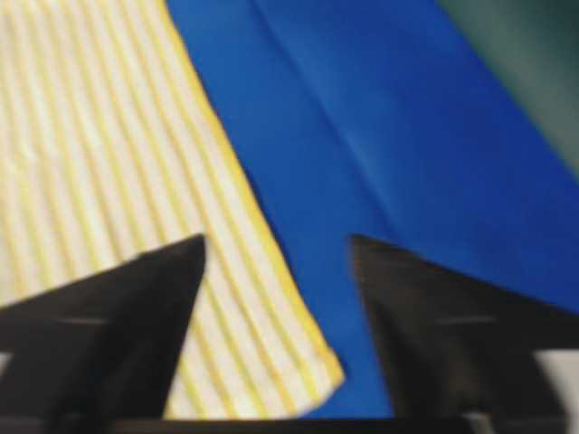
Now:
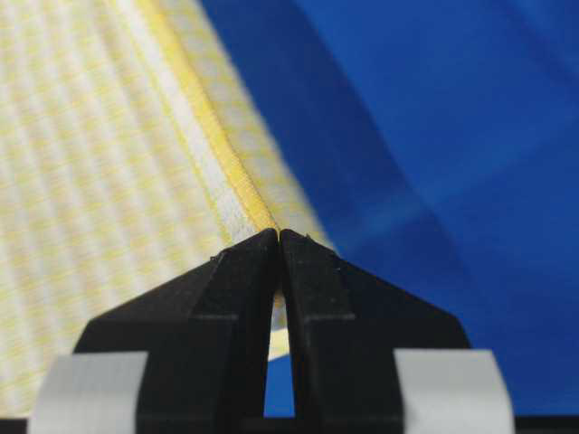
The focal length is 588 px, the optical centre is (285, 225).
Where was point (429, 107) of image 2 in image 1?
[309, 283]
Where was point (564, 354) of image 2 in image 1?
out of view
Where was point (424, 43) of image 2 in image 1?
[309, 231]
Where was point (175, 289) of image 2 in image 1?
on the gripper
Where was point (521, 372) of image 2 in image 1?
out of view
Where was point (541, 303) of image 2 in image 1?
out of view
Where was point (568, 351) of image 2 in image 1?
out of view
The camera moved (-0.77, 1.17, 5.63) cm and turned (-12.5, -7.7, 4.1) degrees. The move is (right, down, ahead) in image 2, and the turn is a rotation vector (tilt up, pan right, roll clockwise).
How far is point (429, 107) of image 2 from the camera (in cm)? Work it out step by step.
Match in image 1: (309, 283)
Lens distortion: small
With the camera's turn undone = (309, 283) rotated by (12.5, 7.7, -4.1) degrees = (389, 149)
Shift in y = 149 − 107 = 42 px
Pixels from centre = 149 − 225 = -76 px
Depth = (focal length × move down − pixels from centre × move ahead) / shift = (588 × 1.17 − (-76) × 5.63) / 42 = (687.96 − (-427.88)) / 42 = 1115.84 / 42 = 26.6 cm
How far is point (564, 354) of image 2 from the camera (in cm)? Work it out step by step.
Match in image 1: out of view, so can't triangulate
Estimated depth ≈ 22.1 cm
